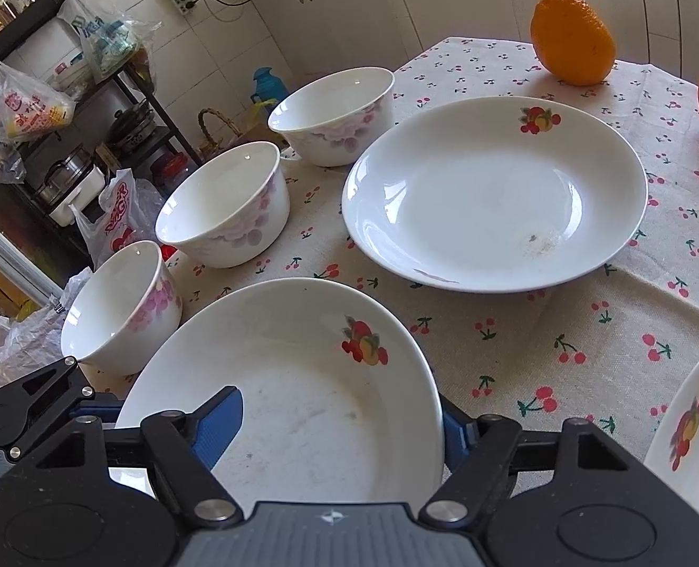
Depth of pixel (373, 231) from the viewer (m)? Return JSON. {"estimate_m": 0.220}
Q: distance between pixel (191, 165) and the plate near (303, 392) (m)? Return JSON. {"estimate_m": 1.408}
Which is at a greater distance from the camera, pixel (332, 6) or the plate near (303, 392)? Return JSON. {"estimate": "pixel (332, 6)"}
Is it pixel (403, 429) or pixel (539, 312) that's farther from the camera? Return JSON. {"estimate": "pixel (539, 312)"}
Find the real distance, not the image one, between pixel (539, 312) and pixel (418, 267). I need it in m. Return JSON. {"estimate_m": 0.068}
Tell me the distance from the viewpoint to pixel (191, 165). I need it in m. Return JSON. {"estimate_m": 1.354}
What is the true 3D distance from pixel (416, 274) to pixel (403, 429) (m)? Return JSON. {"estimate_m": 0.075}
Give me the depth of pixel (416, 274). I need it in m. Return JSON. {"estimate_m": 0.177}
